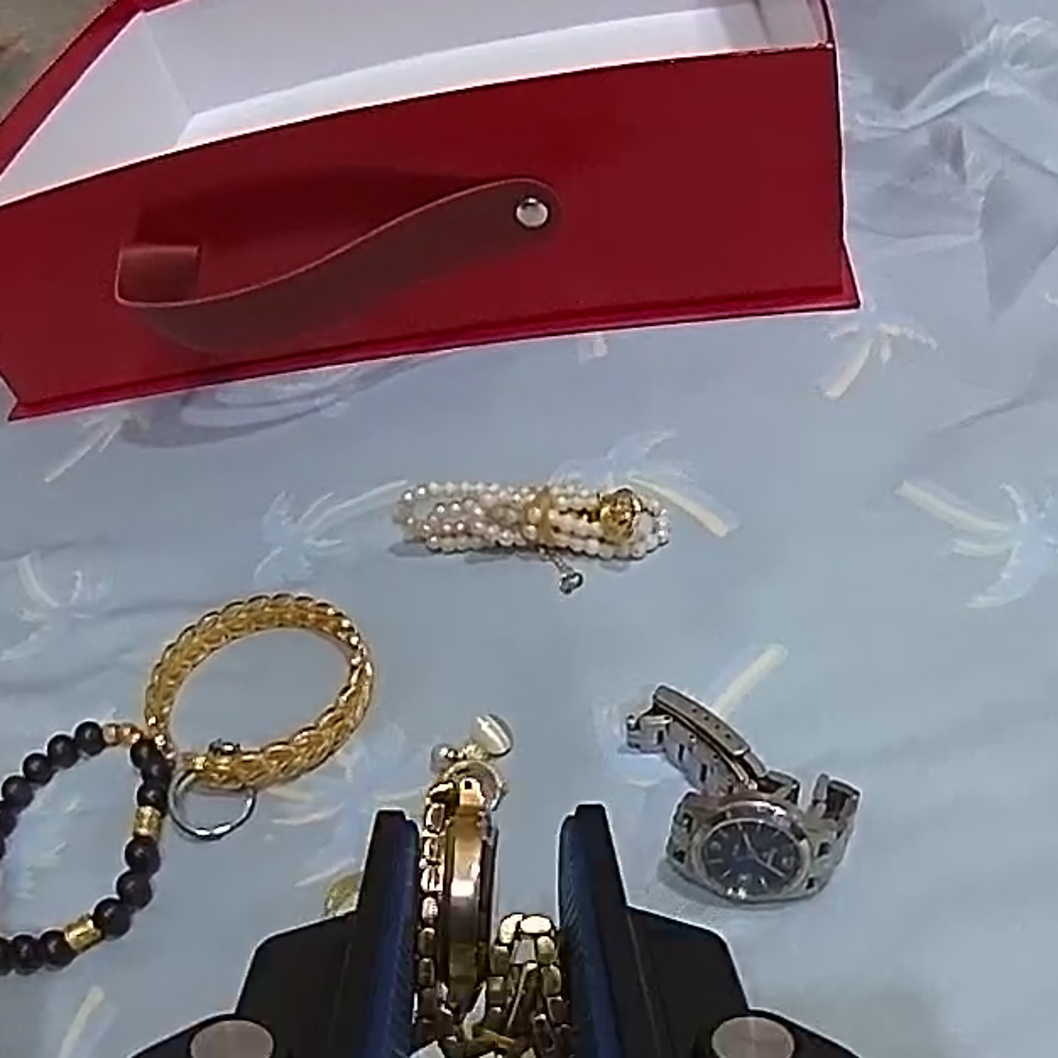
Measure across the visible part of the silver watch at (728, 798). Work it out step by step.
Physical size ≈ 3.0 cm
Edges: (683, 883), (755, 750)
Size in pixels = √((755 − 683)² + (883 − 750)²) = 151 px
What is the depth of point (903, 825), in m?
0.193
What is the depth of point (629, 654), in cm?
24.0
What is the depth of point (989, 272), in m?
0.310
